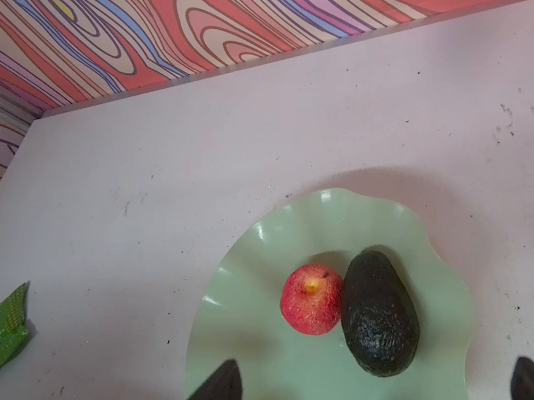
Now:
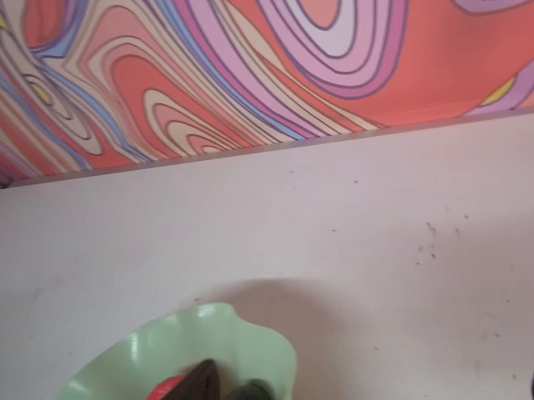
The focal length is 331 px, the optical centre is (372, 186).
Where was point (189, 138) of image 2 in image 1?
[226, 45]
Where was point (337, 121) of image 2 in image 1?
[383, 12]
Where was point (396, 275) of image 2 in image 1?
[478, 154]
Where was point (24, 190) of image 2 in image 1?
[63, 117]
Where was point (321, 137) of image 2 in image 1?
[366, 31]
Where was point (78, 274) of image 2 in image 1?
[159, 187]
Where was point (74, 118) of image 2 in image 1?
[101, 34]
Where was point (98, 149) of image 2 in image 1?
[130, 67]
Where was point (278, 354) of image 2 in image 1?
[402, 222]
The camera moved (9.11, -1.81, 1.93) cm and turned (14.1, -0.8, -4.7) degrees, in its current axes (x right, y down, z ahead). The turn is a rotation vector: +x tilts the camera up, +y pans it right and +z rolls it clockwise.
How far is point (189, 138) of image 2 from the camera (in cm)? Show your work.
Match in image 1: (226, 45)
Lens distortion: small, but non-square pixels can throw off triangulation
Depth ≈ 54.8 cm
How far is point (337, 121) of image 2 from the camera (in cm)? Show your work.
Match in image 1: (383, 12)
Lens distortion: small, but non-square pixels can throw off triangulation
Depth ≈ 50.0 cm
